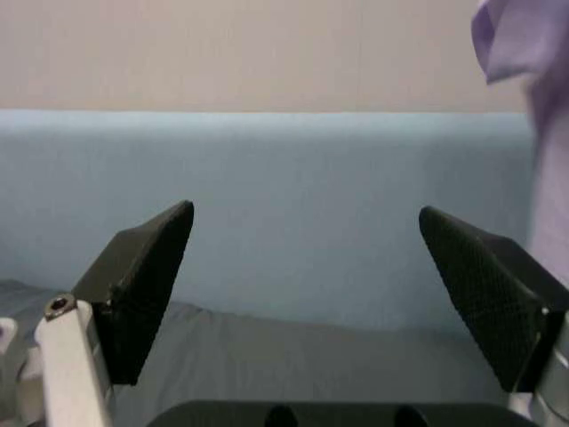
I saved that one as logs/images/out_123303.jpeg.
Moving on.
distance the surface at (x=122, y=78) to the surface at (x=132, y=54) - 6.0 centimeters
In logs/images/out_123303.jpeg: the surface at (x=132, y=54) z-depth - 79.6 centimeters
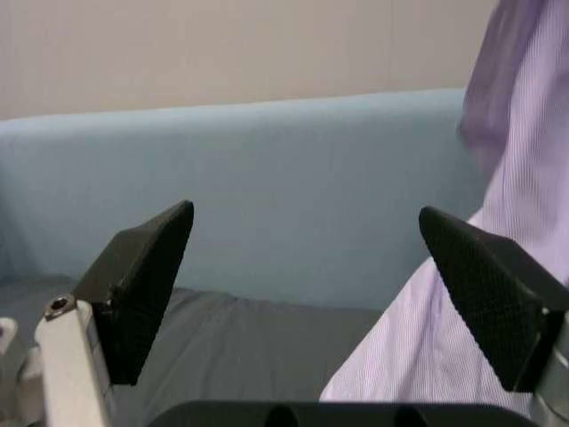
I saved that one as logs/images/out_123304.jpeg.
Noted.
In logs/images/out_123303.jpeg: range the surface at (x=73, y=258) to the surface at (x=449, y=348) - 96.4 centimeters
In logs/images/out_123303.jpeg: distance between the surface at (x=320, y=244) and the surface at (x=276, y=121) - 23.7 centimeters
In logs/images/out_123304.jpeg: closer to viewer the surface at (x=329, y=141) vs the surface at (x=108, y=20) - The surface at (x=329, y=141)
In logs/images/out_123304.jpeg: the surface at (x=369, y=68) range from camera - 73.5 centimeters
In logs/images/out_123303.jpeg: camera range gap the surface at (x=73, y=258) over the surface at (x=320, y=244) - 11.9 centimeters
